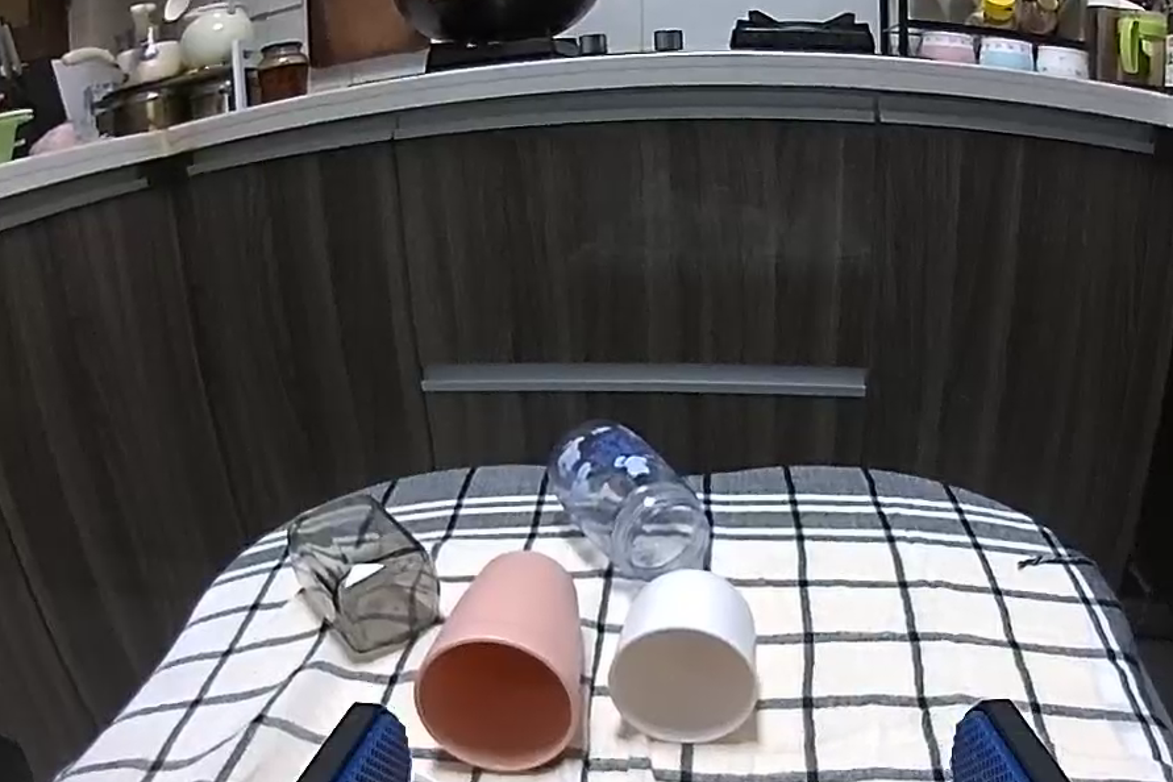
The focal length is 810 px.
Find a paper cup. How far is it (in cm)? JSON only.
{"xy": [685, 657], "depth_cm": 35.1}
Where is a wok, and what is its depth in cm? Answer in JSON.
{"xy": [473, 3], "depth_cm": 97.3}
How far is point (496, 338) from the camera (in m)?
1.010
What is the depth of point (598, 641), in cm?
44.4
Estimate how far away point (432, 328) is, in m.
1.011
